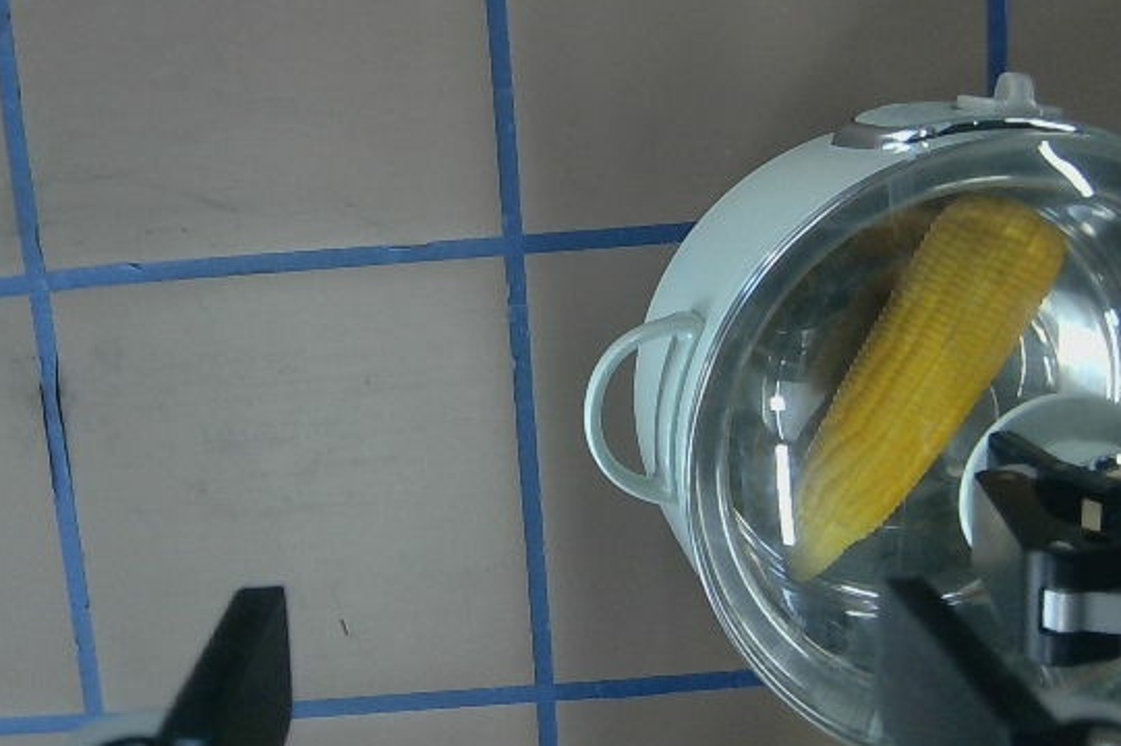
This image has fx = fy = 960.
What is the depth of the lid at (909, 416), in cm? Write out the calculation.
Physical size ≈ 23.3 cm
Edges: (751, 661), (1095, 131)
Apparent size = √((1095 - 751)² + (661 - 131)²) = 632 px
Distance = focal length × physical size / apparent size = 960 × 23.3 / 632 = 35.4 cm
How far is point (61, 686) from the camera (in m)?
0.506
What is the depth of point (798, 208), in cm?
35.0
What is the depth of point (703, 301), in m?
0.366
